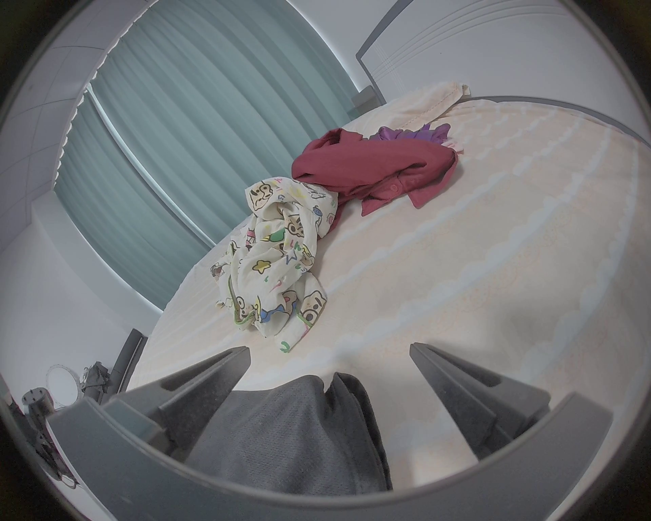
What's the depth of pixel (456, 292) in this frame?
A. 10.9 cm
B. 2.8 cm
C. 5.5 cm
A
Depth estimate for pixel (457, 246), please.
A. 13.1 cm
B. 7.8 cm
A
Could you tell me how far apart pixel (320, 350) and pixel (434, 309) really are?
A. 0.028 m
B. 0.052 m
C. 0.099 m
C
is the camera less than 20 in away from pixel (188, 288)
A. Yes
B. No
B
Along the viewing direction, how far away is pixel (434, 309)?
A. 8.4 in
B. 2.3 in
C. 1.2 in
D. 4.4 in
D
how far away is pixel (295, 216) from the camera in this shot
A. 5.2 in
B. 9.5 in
B
